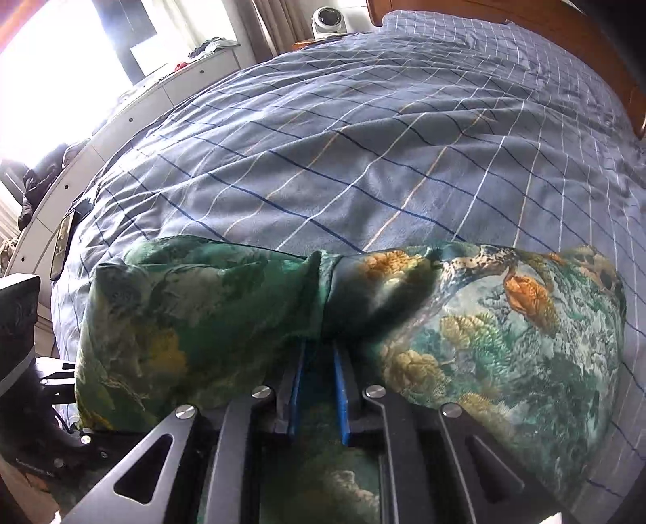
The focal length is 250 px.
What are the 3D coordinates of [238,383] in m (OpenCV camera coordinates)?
(-0.039, 0.051, 0.110)

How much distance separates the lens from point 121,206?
0.812 ft

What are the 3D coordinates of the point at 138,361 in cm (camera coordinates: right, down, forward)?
(-8.6, 3.9, 9.2)

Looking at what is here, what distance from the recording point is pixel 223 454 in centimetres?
5.0

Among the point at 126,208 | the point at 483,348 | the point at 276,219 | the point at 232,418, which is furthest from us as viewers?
the point at 126,208

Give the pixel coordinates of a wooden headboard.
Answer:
(565, 24)

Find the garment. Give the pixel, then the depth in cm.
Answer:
(504, 330), 8.7 cm

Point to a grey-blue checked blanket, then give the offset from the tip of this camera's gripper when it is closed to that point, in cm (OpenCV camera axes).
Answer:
[384, 141], offset (6.0, -16.3, 6.8)

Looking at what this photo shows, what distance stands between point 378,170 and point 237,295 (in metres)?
0.148

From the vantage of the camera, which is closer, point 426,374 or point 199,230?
point 426,374

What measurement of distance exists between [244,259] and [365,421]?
9.8 cm

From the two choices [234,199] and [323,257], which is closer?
[323,257]

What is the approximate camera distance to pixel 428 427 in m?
0.064

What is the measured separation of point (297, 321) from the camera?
4.83 inches

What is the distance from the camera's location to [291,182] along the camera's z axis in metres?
0.192

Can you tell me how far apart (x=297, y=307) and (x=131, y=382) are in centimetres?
9.3

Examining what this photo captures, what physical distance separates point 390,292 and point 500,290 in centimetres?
5.8

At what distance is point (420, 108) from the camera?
20.9cm

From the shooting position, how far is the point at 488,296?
9.8cm

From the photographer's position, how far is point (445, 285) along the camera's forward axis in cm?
10.9
